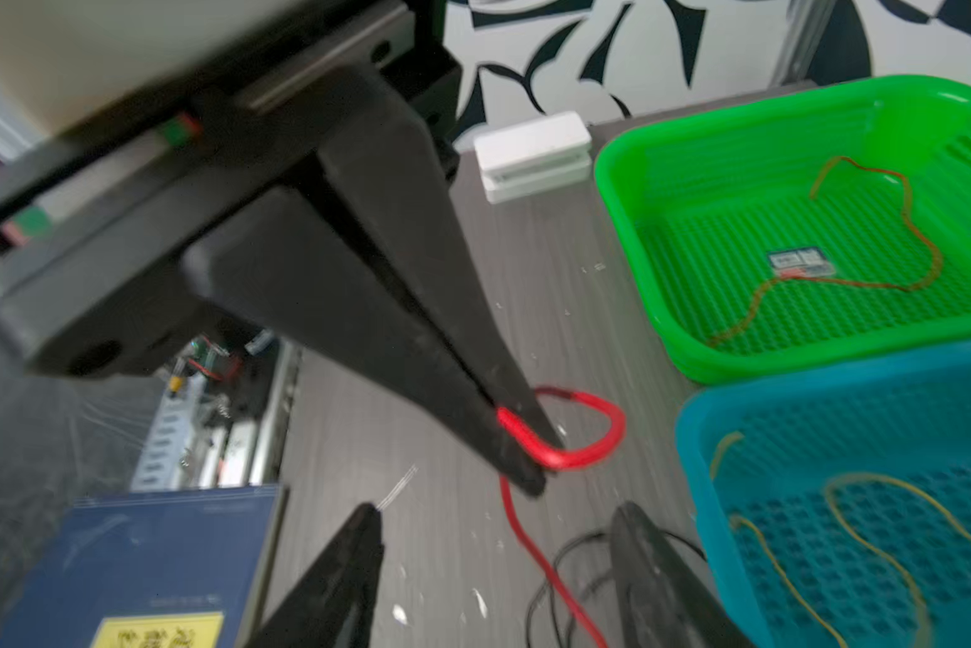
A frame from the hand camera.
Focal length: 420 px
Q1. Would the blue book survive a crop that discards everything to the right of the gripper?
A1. yes

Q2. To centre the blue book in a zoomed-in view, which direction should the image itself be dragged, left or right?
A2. right

